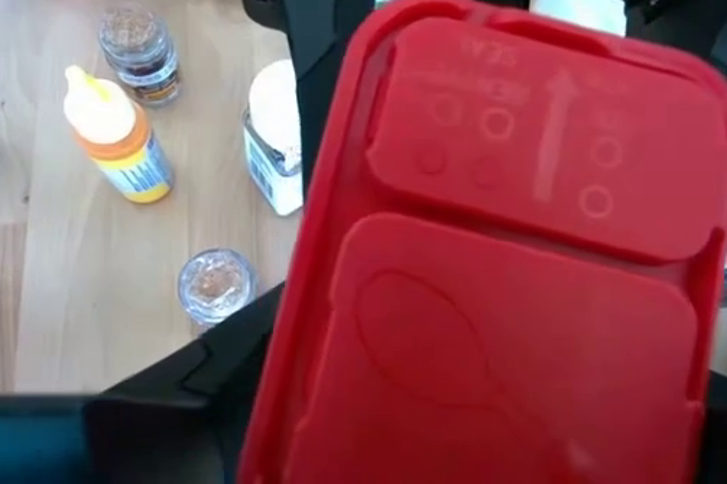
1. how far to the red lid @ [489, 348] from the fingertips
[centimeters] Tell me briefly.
Measured at the fingertips, my distance to the red lid @ [489, 348] is 5.9 centimetres.
